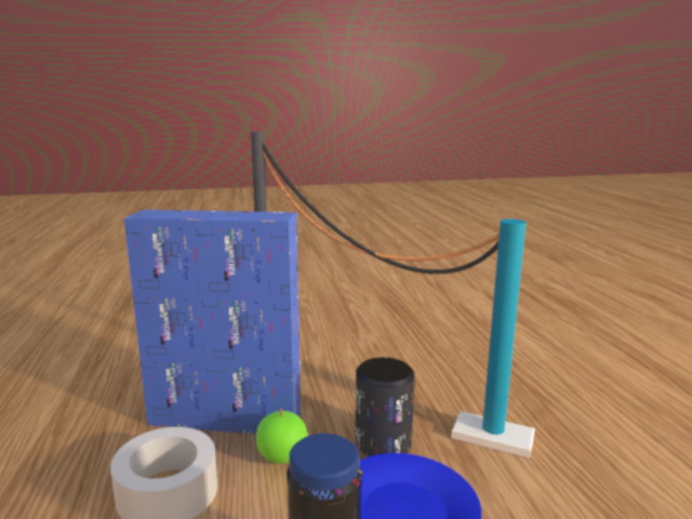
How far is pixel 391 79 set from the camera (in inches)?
110.26

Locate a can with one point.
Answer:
(384,406)

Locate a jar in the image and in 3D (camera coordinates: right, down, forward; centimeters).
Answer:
[323,479], at (-1.8, 17.7, 43.1)

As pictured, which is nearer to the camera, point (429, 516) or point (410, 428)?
point (429, 516)

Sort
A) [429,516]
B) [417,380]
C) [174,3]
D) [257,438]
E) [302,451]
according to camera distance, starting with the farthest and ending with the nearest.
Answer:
[174,3]
[417,380]
[257,438]
[429,516]
[302,451]

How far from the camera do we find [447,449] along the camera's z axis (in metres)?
0.71

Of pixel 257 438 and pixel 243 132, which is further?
pixel 243 132

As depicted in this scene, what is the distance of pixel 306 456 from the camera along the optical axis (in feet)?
1.49

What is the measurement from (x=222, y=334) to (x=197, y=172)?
7.227 ft

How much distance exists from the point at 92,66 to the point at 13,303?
1.73 m

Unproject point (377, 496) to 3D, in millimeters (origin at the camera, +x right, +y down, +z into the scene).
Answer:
(36, 270, 614)

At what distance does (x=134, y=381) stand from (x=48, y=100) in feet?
7.20

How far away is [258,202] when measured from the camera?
77.2cm

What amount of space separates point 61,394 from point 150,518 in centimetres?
35.8

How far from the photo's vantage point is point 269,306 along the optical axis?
0.67 meters

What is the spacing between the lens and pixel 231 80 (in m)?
2.65

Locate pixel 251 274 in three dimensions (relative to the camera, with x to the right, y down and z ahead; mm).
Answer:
(-118, 18, 662)

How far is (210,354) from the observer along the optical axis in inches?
27.53

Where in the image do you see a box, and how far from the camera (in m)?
(215,316), 0.683 m

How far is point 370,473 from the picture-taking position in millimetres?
641
